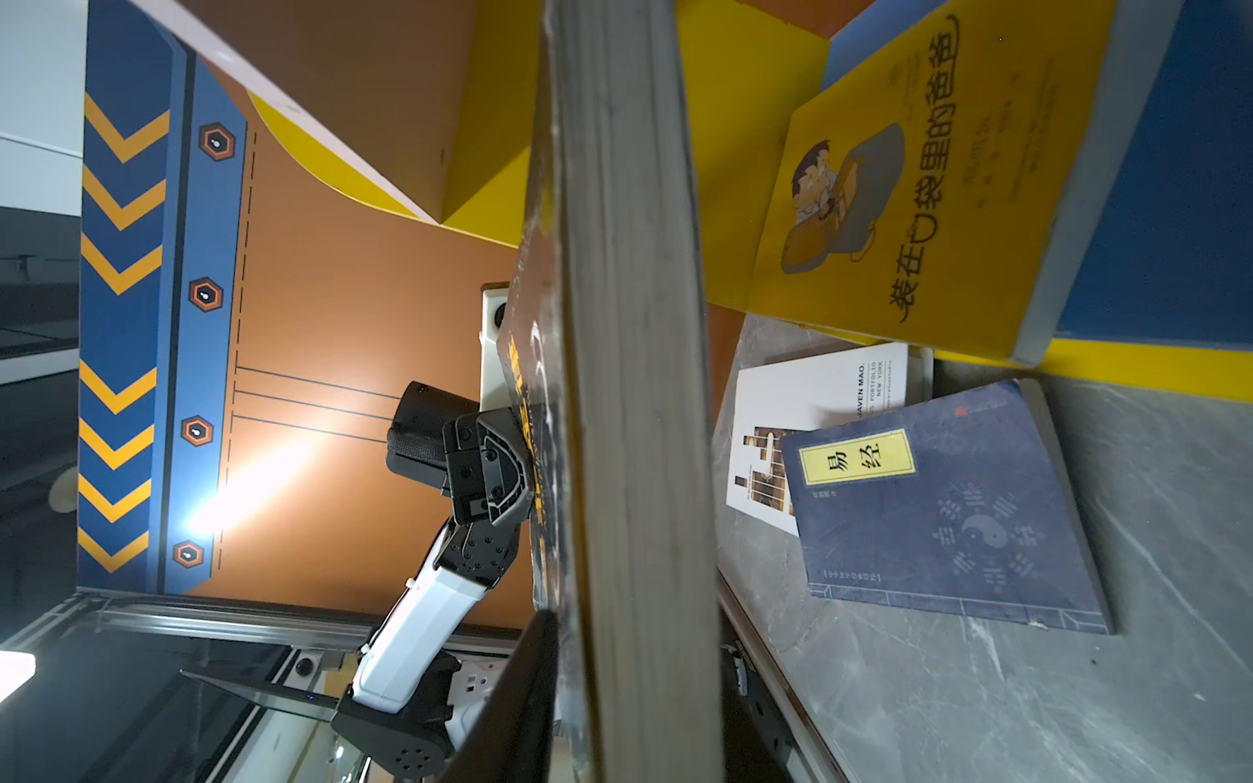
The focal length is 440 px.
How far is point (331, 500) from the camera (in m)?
0.725
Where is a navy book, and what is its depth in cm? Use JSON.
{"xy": [937, 515], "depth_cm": 30.1}
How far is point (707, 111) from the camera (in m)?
0.324
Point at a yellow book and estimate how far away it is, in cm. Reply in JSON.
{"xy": [924, 181], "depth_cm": 20.1}
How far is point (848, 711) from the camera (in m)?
0.374
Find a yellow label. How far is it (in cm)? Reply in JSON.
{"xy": [863, 458], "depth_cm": 35.2}
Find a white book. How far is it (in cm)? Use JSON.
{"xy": [829, 389], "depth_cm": 42.3}
